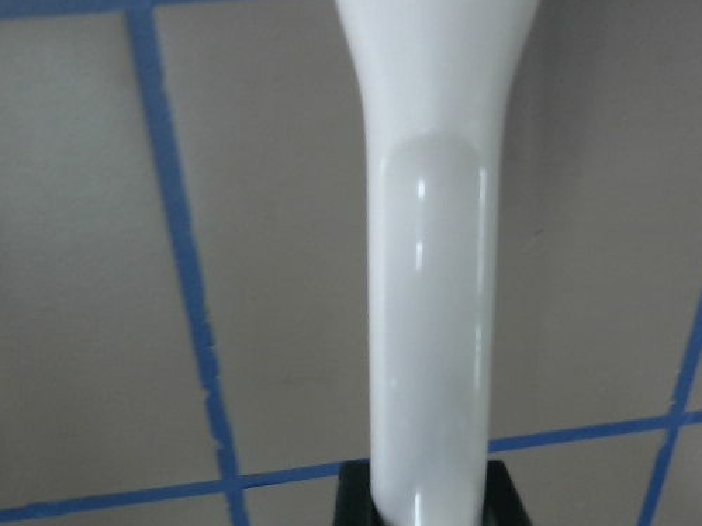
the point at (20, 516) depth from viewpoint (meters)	0.340
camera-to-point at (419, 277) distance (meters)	0.129
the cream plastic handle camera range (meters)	0.128
